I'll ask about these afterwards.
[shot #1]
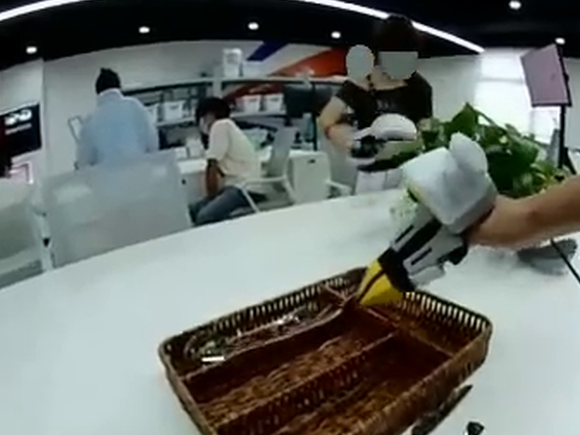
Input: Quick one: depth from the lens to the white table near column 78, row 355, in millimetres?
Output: roughly 472 mm
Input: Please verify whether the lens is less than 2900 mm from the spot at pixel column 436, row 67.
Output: nope
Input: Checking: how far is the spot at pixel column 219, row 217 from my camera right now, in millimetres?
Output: roughly 2293 mm
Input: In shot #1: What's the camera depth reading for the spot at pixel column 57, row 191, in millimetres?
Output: roughly 917 mm
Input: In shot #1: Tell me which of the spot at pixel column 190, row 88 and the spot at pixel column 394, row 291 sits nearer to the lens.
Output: the spot at pixel column 394, row 291
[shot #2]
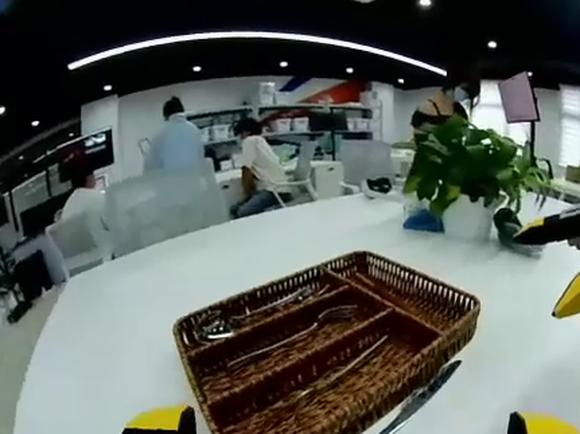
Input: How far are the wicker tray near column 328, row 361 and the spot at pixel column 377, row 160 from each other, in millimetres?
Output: roughly 2175 mm
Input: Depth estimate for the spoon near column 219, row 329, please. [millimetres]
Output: roughly 349 mm
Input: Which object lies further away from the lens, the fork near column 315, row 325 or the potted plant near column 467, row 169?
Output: the potted plant
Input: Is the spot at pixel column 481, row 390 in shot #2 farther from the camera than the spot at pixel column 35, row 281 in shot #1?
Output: nope
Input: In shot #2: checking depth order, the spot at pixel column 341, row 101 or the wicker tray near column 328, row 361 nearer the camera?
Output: the wicker tray near column 328, row 361
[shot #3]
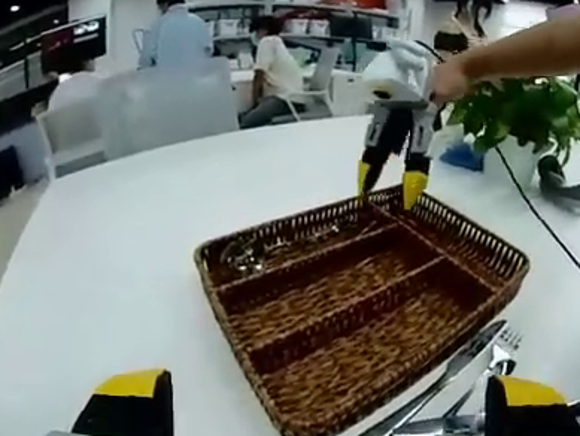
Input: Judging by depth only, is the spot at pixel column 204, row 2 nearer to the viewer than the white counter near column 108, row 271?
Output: nope
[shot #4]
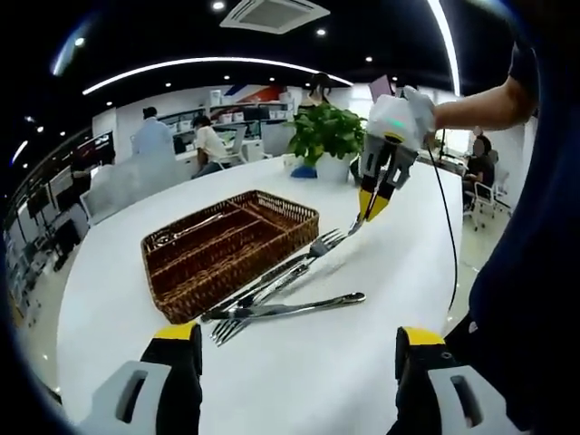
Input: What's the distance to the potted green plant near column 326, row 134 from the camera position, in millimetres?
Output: roughly 577 mm
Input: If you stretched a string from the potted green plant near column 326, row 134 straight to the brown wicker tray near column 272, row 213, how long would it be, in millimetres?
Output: roughly 331 mm
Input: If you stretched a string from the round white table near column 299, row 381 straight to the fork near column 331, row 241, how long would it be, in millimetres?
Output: roughly 211 mm
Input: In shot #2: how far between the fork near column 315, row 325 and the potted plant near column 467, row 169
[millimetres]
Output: roughly 455 mm
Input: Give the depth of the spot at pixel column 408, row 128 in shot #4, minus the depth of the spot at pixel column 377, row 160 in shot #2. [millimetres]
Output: -2088 mm
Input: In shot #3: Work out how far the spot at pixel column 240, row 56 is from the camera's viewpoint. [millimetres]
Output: roughly 4009 mm
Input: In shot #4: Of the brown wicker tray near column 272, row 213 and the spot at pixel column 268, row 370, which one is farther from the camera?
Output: the brown wicker tray near column 272, row 213
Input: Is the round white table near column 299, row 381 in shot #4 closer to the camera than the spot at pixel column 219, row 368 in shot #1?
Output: yep
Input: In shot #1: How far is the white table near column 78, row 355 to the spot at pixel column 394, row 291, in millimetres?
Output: roughly 478 mm
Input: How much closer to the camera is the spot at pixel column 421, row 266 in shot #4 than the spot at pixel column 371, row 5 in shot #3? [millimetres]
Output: 3713 mm
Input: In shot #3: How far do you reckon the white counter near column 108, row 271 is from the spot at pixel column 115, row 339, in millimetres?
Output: roughly 140 mm
